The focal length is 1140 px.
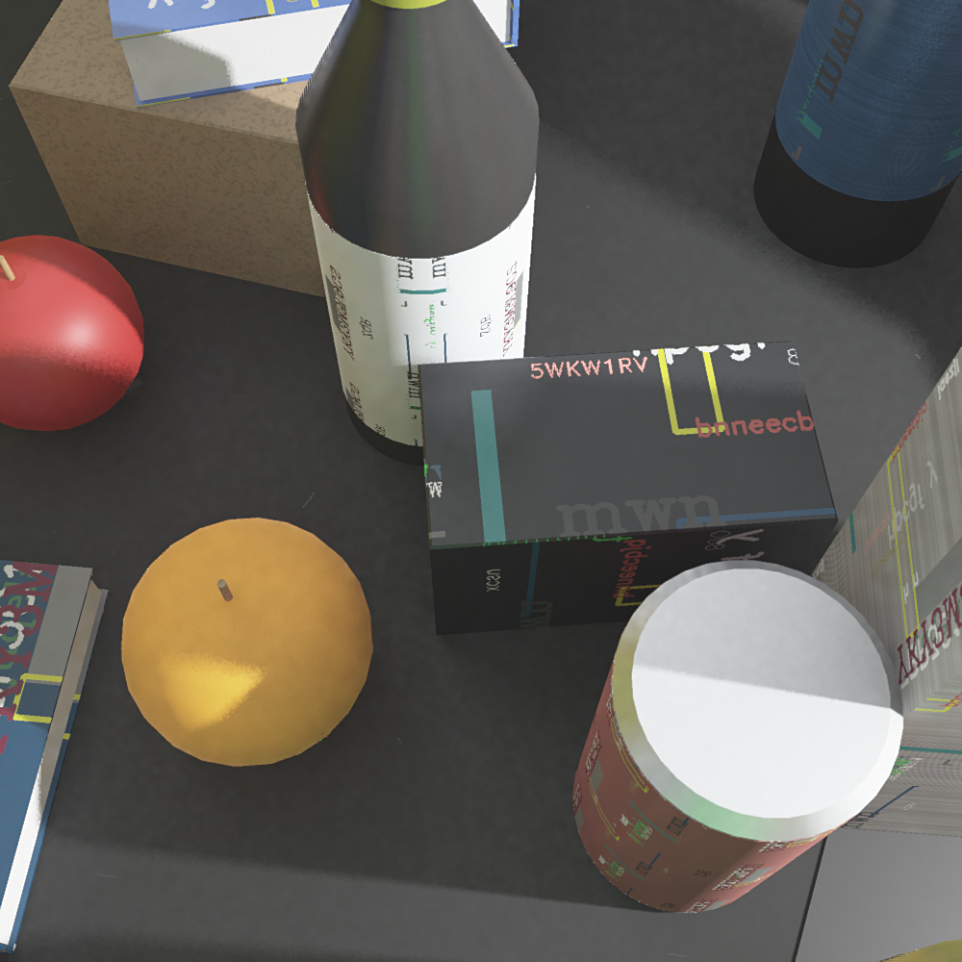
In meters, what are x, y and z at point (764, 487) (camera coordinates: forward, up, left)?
(0.337, -0.002, -0.084)

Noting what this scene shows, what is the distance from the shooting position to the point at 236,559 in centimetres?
32.9

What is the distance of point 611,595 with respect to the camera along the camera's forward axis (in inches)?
14.60

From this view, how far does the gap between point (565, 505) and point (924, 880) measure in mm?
163

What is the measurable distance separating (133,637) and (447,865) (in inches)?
4.72

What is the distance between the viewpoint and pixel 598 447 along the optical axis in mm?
343

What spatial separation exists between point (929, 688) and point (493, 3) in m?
0.268

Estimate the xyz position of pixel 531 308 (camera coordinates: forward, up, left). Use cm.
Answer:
(45.6, 6.9, -2.0)

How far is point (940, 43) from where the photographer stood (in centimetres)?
36.7

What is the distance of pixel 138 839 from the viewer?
35.8 centimetres

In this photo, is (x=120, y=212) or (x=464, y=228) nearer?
(x=464, y=228)

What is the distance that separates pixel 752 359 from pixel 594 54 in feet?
0.757

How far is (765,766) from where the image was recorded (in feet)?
0.815

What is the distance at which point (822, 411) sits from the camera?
1.425ft

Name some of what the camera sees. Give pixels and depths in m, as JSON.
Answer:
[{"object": "box", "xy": [612, 478], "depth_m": 0.338}]

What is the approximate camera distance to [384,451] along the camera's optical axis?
422mm

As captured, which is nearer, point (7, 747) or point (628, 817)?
point (628, 817)

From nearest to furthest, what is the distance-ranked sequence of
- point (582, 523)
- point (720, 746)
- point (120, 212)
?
point (720, 746)
point (582, 523)
point (120, 212)
